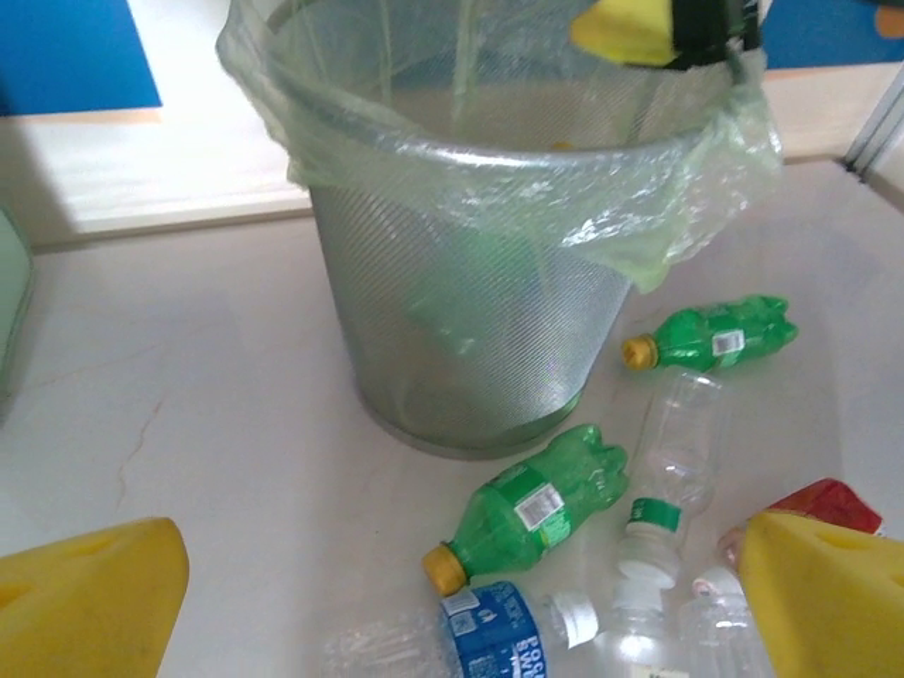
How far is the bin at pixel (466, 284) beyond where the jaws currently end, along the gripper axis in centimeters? 20.1
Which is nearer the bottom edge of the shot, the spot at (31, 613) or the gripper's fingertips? the spot at (31, 613)
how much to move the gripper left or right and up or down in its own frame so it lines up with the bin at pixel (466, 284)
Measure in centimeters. 0.4 right, 2.7 down
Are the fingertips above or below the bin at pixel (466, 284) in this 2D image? below
